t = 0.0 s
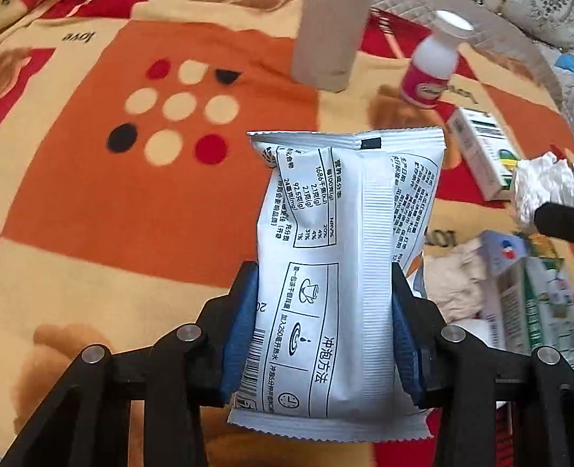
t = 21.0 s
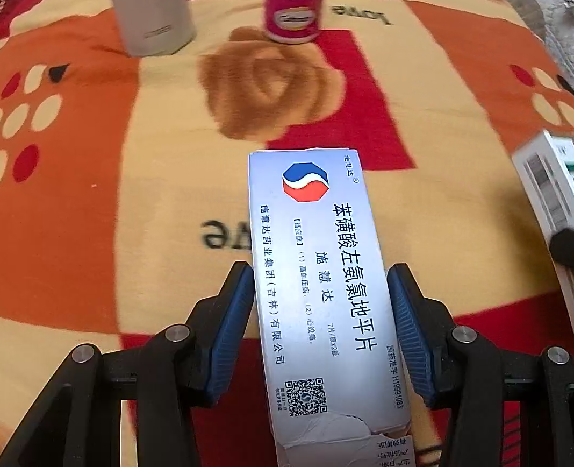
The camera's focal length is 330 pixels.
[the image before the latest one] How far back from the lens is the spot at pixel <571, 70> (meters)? That's 0.889 m.
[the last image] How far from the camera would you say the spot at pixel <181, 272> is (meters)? It's roughly 0.162 m from the lens.
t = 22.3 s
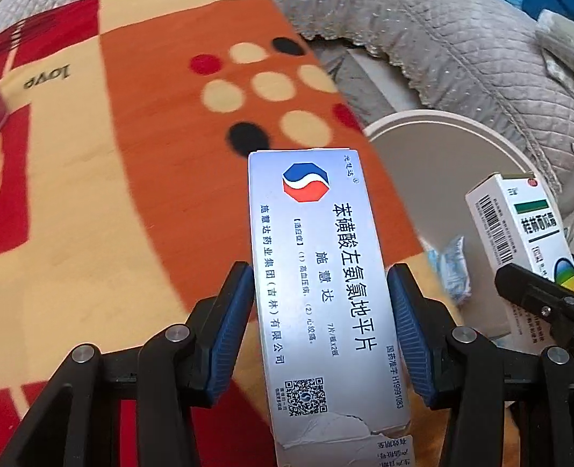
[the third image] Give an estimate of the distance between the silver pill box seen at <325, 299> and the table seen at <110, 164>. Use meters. 0.178 m
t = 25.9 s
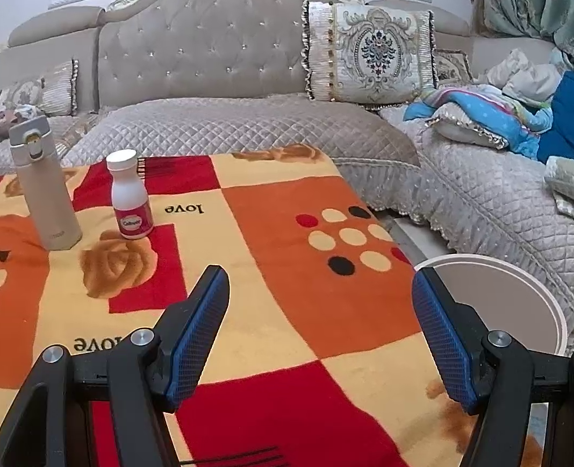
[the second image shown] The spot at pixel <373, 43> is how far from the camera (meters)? Looks like 0.241 m.
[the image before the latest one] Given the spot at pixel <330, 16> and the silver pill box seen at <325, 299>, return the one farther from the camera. The spot at pixel <330, 16> lies farther out.
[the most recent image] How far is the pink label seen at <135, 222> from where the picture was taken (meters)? 0.389 m.
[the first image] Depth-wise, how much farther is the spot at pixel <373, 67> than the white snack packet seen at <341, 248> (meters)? By about 0.250 m.
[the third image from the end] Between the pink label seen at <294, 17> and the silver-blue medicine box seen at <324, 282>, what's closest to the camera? The nearer one is the silver-blue medicine box.
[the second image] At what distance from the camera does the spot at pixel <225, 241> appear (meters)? 0.169 m.
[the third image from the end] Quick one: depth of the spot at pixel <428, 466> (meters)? Roughly 0.120 m.
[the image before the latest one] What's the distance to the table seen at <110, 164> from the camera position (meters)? That's 0.203 m.
